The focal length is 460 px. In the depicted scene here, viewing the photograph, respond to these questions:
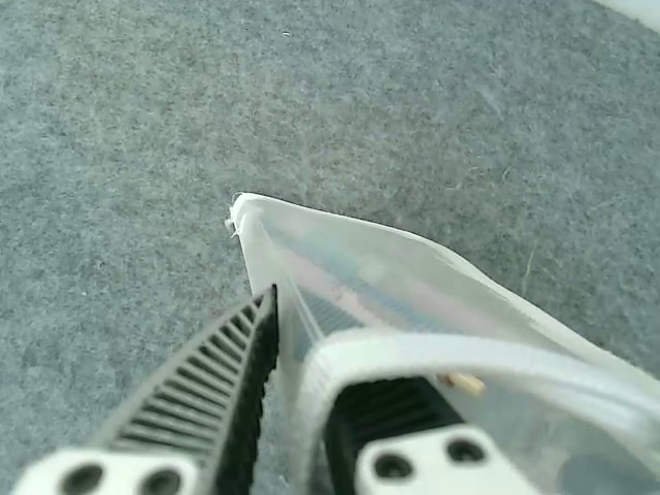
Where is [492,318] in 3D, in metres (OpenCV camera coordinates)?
(0.095, 0.039, 0.270)

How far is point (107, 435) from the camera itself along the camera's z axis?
79 millimetres

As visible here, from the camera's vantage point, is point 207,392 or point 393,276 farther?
point 393,276

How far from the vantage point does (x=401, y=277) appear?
0.881ft

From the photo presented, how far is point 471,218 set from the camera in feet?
0.96

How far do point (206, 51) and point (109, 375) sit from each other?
0.662 feet

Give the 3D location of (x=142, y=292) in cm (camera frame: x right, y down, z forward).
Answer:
(-10.4, 2.3, 26.1)

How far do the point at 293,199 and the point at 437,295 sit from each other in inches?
4.06

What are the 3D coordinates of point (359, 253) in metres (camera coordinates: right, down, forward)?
(0.018, 0.002, 0.271)

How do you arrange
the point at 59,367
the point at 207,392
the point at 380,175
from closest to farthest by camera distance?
the point at 207,392
the point at 59,367
the point at 380,175

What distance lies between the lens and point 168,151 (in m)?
0.28

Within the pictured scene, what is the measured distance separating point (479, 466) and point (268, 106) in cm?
26.1

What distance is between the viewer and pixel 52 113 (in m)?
0.27

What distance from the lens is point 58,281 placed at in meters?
0.26

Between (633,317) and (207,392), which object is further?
(633,317)

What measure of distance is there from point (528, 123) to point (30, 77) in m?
0.31

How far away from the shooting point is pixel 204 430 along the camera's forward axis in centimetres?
8.3

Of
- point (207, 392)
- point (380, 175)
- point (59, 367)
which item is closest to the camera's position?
point (207, 392)

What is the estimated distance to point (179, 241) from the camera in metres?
0.27

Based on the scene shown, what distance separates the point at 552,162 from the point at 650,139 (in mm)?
76

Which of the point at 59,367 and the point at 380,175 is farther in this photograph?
the point at 380,175

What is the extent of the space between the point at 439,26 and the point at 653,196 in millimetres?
182

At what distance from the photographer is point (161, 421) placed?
83 mm
